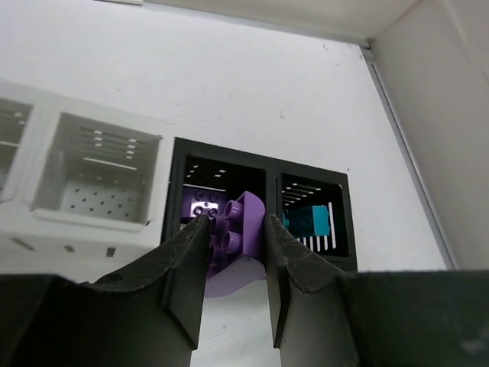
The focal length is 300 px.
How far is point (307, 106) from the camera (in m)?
0.525
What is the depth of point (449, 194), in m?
0.610
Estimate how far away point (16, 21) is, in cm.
35.7
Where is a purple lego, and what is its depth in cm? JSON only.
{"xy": [237, 231], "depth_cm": 13.3}
